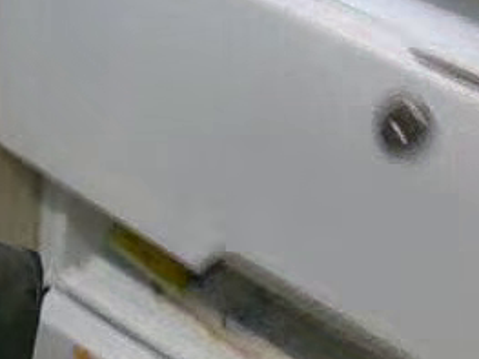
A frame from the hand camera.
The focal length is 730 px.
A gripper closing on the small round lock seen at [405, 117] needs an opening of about two centimetres.
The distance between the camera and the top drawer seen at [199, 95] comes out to thirty centimetres.
